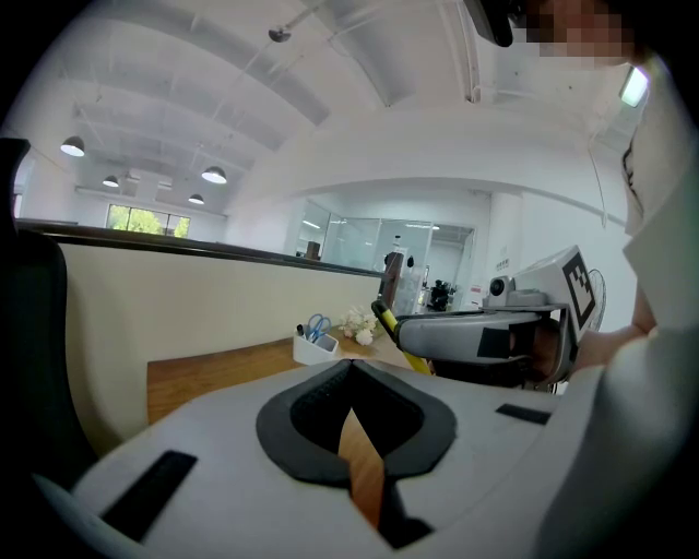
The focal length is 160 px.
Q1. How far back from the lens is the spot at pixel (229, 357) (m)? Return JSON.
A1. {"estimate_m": 0.36}

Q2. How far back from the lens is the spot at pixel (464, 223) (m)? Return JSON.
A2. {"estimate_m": 2.83}

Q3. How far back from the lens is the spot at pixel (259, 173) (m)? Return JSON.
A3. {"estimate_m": 3.55}

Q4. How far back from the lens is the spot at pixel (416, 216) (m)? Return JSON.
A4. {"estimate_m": 3.33}

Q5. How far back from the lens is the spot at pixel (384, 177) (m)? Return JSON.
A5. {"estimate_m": 1.84}

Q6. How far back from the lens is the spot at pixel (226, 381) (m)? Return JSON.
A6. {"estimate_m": 0.28}

